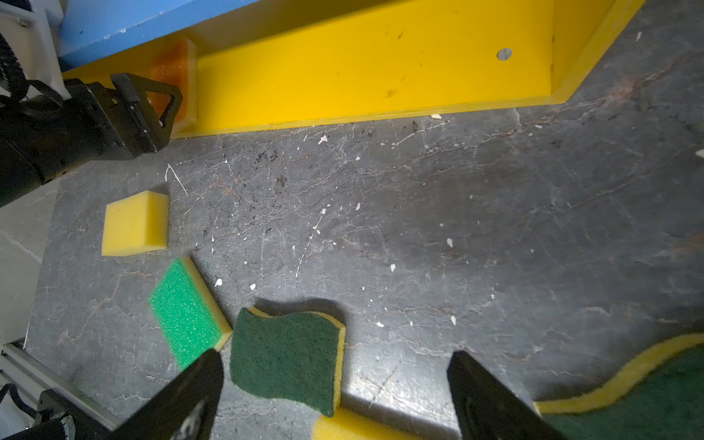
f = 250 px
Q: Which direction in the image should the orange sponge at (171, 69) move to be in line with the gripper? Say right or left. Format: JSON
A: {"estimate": "right"}
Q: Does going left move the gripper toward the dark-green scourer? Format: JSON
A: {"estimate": true}
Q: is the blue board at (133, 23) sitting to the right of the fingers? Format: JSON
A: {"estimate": false}
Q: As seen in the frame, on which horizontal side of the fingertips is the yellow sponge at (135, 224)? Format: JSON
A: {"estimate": "left"}
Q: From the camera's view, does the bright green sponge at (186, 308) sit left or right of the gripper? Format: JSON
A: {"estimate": "left"}
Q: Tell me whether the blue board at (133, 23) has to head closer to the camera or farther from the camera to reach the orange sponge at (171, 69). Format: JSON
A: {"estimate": "farther"}
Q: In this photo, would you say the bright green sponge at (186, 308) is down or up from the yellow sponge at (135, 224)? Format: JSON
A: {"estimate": "down"}
